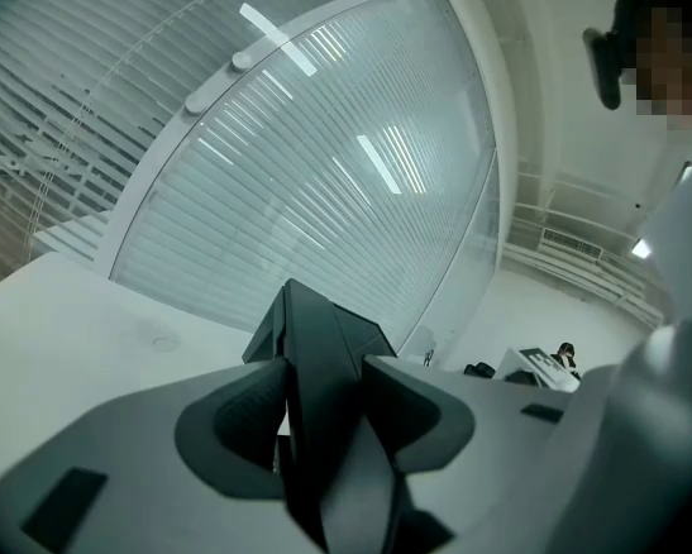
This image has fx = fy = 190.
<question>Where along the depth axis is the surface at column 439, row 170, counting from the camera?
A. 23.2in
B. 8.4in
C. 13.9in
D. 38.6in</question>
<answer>A</answer>
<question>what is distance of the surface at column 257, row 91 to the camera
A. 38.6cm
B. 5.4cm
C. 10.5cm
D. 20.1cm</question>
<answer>D</answer>
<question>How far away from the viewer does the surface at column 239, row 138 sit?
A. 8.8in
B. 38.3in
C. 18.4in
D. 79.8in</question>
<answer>A</answer>
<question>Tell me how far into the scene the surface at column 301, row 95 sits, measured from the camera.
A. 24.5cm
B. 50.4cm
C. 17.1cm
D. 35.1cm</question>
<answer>A</answer>
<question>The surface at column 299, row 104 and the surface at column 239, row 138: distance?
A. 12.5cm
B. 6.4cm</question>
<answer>A</answer>
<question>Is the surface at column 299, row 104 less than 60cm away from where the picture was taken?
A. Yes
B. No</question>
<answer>A</answer>
